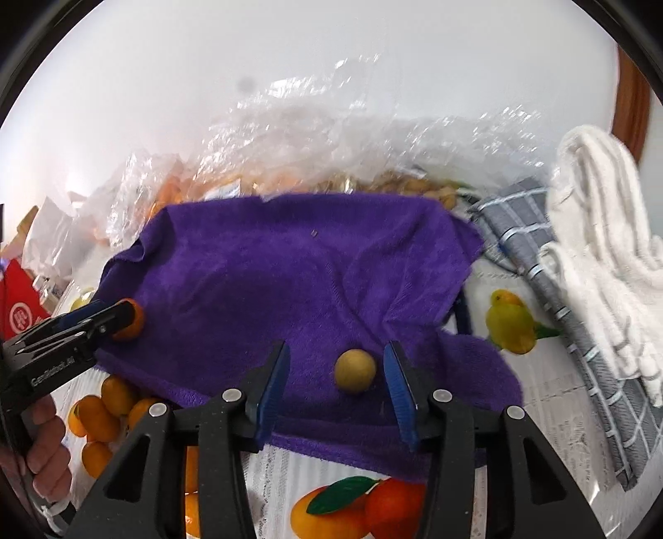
1. Find the depth of the spot at pixel (293, 166). In meters, please.
0.256 metres.
2. If you measured from the camera, would the spot at pixel (142, 137) or the spot at pixel (407, 302) be closer?
The spot at pixel (407, 302).
3. So how far is the spot at pixel (407, 302) from the spot at pixel (436, 146)? In meters, please.
0.145 metres.
